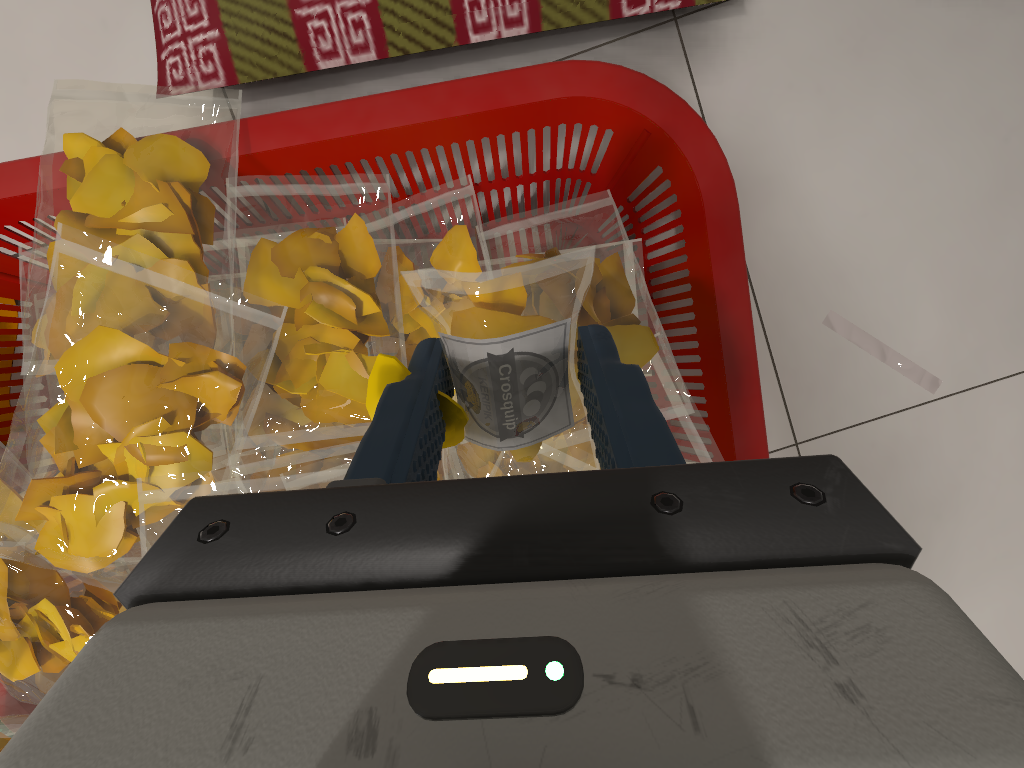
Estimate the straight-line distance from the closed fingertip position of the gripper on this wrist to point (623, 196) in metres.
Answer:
0.161

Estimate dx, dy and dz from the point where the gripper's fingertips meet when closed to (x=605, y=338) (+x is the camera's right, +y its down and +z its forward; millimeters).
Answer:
(29, -5, -18)

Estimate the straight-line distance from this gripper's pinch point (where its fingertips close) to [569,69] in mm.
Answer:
156

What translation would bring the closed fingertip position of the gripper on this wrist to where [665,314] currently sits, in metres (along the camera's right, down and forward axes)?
(0.088, -0.030, 0.103)

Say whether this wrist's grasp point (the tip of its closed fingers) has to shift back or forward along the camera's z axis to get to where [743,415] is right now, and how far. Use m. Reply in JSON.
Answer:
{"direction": "forward", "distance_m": 0.073}

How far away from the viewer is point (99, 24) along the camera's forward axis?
0.308 meters

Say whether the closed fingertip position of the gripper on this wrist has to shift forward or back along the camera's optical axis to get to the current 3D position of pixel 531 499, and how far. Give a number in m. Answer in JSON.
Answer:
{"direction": "back", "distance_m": 0.091}

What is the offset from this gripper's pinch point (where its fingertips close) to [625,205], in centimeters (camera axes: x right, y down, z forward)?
(6.7, -9.6, 11.1)

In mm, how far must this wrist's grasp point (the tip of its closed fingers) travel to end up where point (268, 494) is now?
99

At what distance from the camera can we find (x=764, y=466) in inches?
2.93

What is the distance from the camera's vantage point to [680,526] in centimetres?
6.6

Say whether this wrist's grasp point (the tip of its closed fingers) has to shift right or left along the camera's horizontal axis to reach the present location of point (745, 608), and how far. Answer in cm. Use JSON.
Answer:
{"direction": "right", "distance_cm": 2.7}

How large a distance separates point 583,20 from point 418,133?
128mm

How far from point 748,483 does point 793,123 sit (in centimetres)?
33.9

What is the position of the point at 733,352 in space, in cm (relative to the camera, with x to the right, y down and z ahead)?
(11.2, -1.6, 23.3)

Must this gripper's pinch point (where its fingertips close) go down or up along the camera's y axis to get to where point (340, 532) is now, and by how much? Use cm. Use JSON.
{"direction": "down", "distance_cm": 3.3}

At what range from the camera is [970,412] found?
324 mm

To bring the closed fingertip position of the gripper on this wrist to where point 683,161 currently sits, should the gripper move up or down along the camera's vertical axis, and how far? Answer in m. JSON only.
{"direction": "up", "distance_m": 0.100}

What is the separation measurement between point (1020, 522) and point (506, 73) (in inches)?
18.03

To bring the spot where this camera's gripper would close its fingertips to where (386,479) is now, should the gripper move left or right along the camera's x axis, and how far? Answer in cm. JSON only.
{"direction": "left", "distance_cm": 2.8}
